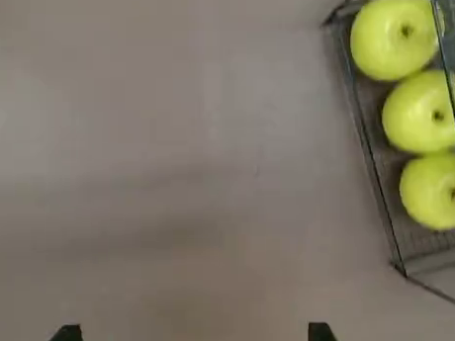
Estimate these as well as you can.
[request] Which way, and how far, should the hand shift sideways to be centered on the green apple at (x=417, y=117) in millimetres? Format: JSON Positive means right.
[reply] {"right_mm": 261}
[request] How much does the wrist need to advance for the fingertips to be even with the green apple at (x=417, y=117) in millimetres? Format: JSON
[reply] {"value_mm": 349}
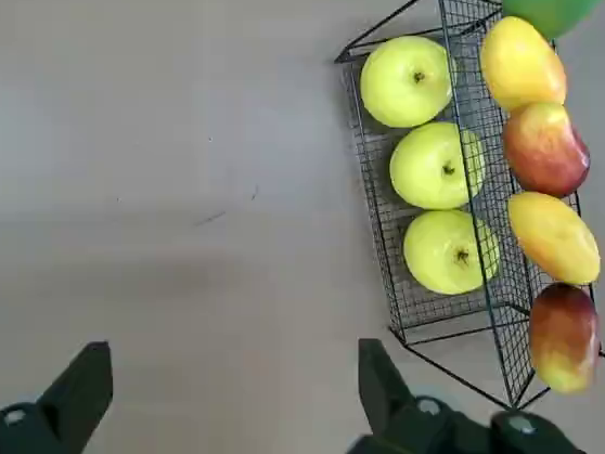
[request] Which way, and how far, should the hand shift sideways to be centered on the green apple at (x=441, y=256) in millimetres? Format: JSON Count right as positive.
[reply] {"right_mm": 225}
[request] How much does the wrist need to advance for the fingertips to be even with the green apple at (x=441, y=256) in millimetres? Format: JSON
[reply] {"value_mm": 347}
